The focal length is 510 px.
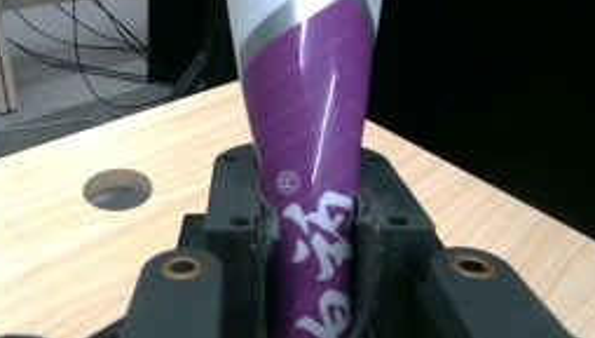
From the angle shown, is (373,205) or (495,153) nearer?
(373,205)

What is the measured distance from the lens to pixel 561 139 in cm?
81.2

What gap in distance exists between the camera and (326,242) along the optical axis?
0.283 feet

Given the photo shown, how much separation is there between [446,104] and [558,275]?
1.956 feet

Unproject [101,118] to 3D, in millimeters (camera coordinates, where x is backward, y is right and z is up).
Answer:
(-1512, -601, 154)

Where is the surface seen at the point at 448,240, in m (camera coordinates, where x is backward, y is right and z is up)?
(-0.378, 0.108, -0.051)

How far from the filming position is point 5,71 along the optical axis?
4.599 ft

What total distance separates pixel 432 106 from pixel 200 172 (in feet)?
2.126

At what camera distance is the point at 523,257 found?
378mm

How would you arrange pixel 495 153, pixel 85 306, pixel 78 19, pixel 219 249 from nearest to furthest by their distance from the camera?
pixel 219 249 < pixel 85 306 < pixel 495 153 < pixel 78 19

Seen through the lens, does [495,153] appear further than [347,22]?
Yes

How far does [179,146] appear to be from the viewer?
422 mm

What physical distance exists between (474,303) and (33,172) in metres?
0.369

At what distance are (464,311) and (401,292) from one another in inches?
0.69

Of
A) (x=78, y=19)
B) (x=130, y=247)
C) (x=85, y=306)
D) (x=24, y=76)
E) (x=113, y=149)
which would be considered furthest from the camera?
(x=78, y=19)

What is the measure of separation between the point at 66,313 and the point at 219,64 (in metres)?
1.098

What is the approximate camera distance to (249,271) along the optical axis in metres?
0.076

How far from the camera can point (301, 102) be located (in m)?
0.085

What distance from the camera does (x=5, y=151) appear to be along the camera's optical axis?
1330 millimetres

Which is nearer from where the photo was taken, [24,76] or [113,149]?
[113,149]

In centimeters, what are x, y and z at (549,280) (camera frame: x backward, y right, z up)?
(-36.2, 17.1, -7.6)

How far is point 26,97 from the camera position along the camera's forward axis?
1.528 meters
